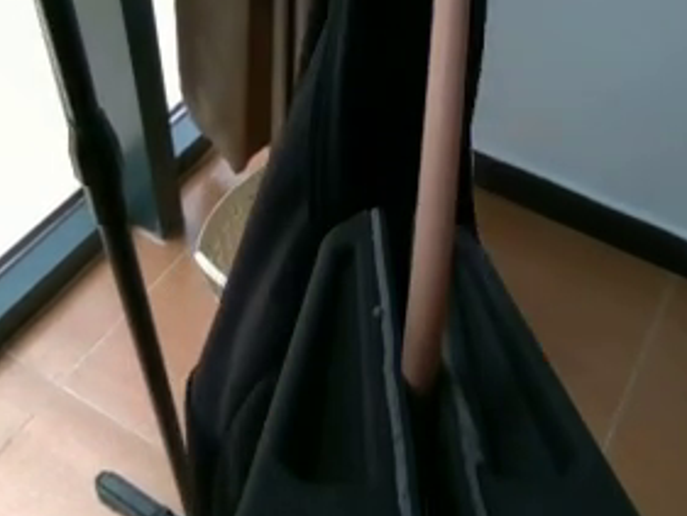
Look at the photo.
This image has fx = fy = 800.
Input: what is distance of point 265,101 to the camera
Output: 144.8 cm
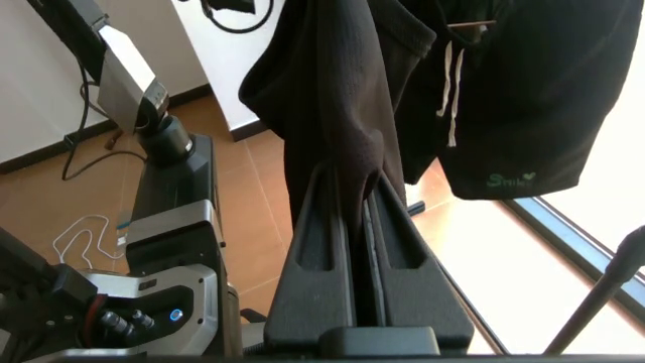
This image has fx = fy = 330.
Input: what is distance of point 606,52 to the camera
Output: 43.9 cm
